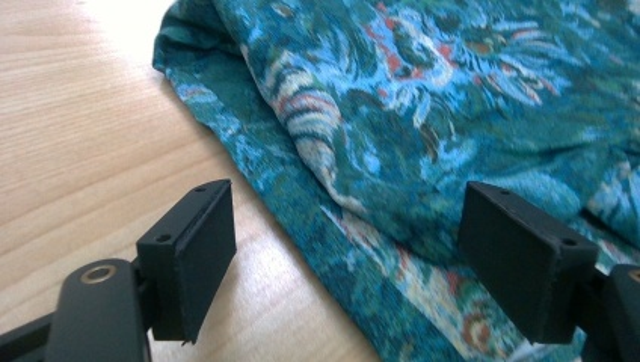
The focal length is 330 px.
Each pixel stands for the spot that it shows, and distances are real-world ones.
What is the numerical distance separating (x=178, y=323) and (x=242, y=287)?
0.040m

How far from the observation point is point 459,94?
16.2cm

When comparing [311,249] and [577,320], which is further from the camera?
[311,249]

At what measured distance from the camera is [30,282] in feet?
0.325

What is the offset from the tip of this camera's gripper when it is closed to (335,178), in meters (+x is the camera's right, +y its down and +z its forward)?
(-0.003, -0.008, 0.013)

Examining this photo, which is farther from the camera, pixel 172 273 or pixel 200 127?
pixel 200 127

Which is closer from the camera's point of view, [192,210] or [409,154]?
[192,210]

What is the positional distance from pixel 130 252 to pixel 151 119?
0.199 feet

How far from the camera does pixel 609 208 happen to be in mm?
129

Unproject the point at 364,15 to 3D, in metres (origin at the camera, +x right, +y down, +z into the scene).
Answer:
(0.025, -0.094, 0.184)

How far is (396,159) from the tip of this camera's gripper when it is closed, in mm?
39

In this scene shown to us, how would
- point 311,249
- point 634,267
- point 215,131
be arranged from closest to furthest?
point 634,267 < point 311,249 < point 215,131

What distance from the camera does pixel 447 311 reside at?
0.106m

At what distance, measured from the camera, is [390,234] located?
11.8 centimetres

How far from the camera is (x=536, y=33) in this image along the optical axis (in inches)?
8.49

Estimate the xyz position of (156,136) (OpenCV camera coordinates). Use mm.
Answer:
(-68, -19, 136)

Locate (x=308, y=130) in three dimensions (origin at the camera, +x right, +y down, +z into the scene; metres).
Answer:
(-0.004, -0.019, 0.126)

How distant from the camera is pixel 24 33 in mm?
160

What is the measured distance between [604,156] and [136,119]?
0.643 ft

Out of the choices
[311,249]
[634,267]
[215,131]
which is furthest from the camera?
[215,131]

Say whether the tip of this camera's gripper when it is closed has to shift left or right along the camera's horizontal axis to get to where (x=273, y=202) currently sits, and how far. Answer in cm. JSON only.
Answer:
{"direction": "left", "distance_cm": 2.6}

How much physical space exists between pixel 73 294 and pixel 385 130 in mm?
123

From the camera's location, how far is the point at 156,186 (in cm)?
12.3

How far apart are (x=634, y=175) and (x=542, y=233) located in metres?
0.101

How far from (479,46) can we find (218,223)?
0.195 metres

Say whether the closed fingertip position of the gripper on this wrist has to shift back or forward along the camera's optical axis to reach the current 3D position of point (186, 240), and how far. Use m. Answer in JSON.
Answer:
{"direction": "back", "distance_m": 0.046}

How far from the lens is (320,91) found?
0.139m
